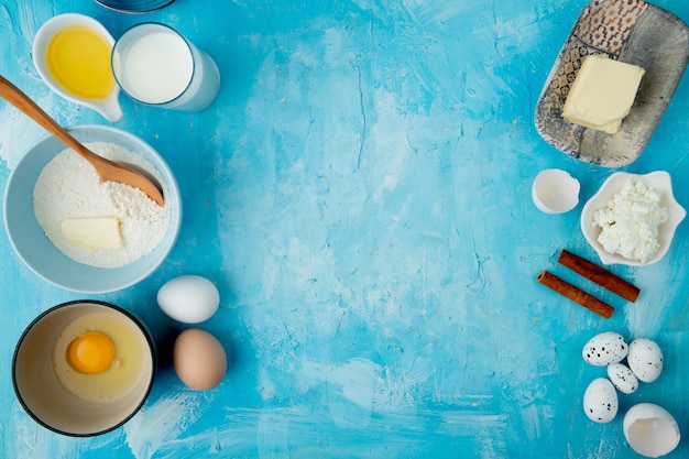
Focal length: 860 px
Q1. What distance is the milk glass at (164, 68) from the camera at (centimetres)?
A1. I'd say 76 centimetres.

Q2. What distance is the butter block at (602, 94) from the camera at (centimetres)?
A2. I'd say 76 centimetres.

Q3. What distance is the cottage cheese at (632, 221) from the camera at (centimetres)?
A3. I'd say 75 centimetres.

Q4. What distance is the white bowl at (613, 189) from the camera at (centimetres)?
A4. I'd say 77 centimetres.

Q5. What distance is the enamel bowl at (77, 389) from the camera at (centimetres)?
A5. I'd say 79 centimetres.

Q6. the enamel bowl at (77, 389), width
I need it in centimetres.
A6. It measures about 13 centimetres.

